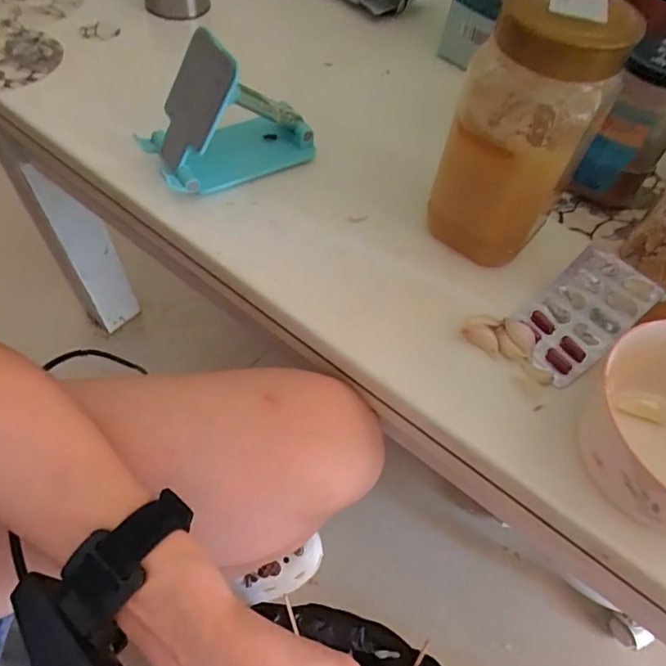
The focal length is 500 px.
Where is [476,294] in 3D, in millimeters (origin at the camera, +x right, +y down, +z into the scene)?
(100, -26, 346)

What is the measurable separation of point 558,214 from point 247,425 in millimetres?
303

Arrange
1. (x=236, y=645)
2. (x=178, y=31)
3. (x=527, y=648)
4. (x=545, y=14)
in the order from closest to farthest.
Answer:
(x=236, y=645) → (x=545, y=14) → (x=178, y=31) → (x=527, y=648)

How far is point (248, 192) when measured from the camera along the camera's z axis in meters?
0.393

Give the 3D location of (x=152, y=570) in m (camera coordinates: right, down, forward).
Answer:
(-0.086, 0.113, 0.241)

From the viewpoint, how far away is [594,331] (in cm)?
33.1

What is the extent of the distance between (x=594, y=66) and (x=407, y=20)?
0.426 meters

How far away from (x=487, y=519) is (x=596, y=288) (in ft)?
1.610

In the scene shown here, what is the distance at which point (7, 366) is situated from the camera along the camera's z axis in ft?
0.956

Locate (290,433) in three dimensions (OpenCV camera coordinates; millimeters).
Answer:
(-24, 59, 294)

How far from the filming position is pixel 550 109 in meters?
0.267

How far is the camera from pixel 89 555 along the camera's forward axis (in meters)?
0.243

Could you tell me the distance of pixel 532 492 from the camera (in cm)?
28.3

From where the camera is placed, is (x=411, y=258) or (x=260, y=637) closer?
(x=260, y=637)

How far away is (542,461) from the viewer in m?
0.286

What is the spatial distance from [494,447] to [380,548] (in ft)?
1.570

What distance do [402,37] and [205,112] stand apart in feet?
1.237

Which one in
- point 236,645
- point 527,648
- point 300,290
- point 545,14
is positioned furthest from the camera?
point 527,648

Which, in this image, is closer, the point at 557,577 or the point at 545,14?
the point at 545,14

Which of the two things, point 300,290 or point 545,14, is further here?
point 300,290

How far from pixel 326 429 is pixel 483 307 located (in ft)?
0.451

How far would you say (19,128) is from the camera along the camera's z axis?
442 mm

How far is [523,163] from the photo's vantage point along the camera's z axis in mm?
295
